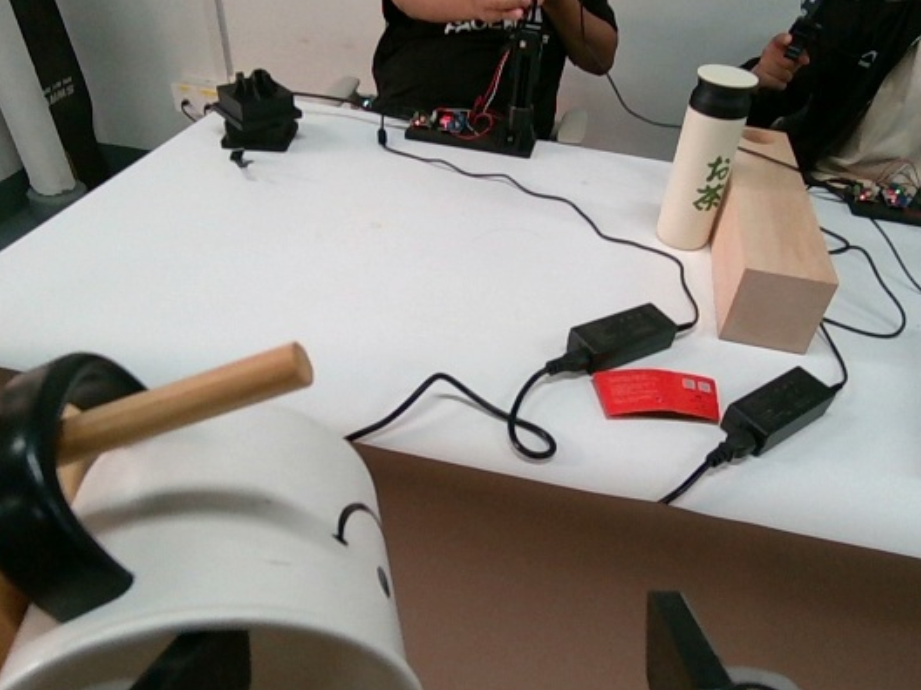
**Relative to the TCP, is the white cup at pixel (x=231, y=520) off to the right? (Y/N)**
N

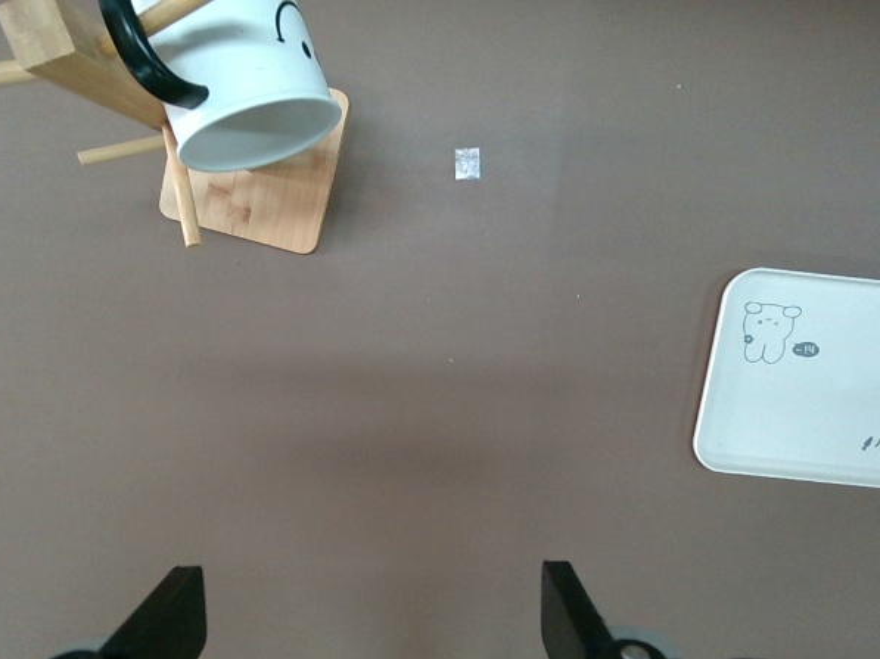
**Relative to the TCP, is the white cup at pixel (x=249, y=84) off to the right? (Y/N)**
N

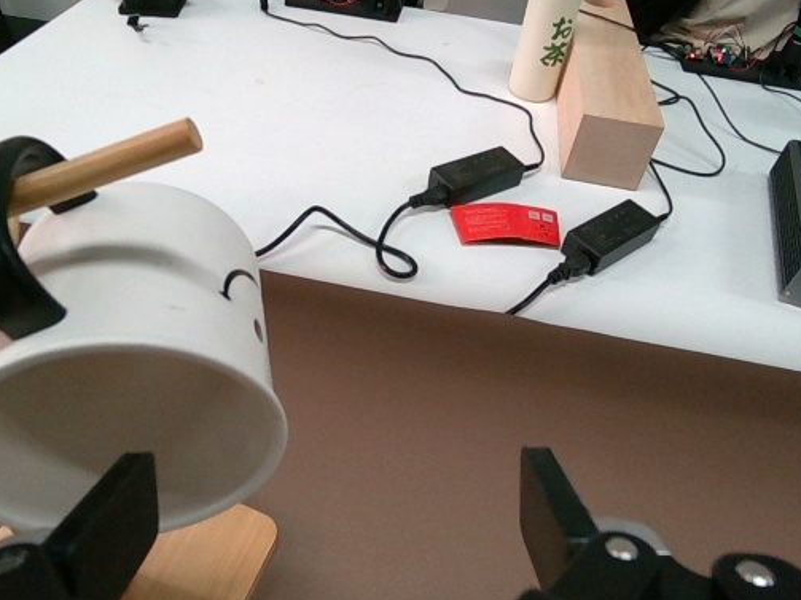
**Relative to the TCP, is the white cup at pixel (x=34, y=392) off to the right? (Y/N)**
N

